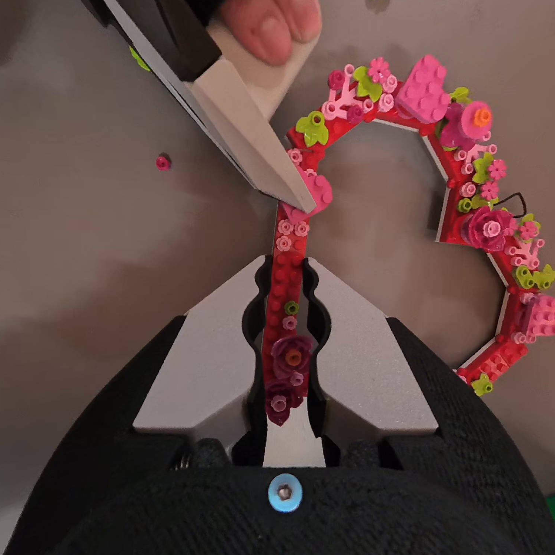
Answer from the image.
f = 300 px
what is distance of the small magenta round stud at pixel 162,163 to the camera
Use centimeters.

~18 cm

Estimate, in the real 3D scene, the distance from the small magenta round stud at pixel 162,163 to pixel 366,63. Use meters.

~0.13 m

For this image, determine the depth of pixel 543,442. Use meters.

~0.20 m

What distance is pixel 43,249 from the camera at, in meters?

~0.18 m

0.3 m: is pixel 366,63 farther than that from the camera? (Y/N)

N

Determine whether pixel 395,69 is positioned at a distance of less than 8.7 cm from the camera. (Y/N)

N

